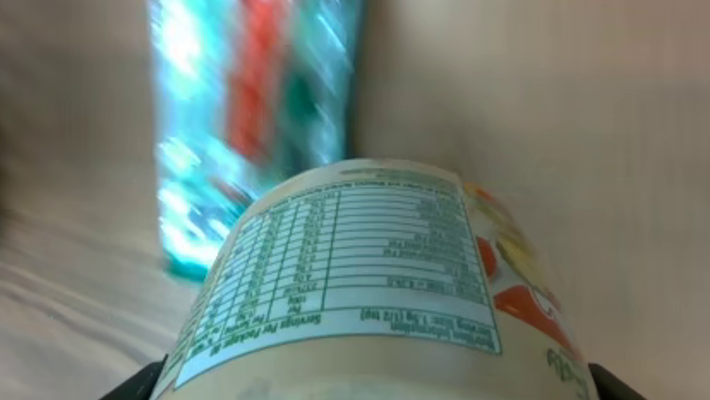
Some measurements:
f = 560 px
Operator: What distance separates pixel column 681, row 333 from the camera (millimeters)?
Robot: 269mm
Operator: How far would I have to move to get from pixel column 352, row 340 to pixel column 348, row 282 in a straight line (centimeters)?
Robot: 1.0cm
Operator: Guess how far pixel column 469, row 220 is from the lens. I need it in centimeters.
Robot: 9.4cm
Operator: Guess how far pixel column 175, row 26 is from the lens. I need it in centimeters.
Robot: 33.9cm
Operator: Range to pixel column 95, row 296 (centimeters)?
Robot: 47.0cm
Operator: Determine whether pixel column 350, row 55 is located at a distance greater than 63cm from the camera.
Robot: no
